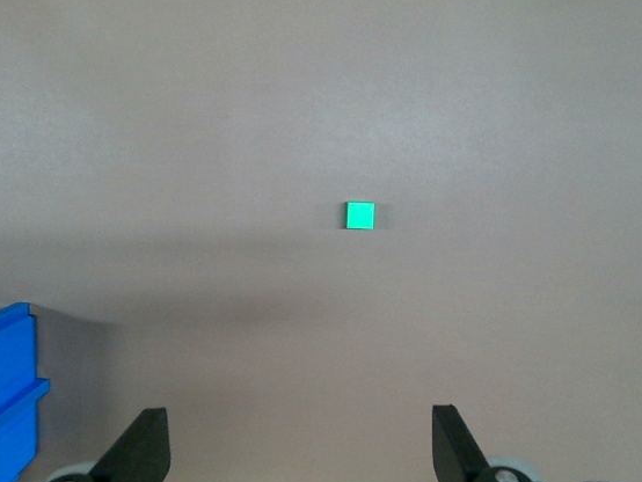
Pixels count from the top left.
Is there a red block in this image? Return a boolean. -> False
Find a green cube. Give the pixel, then the depth in m. -> (358, 216), 0.606 m
how far away is the spot at (14, 444) from the camera in this shot -> Approximately 0.615 m
How much distance separates the camera from the spot at (340, 275)? -> Approximately 0.649 m
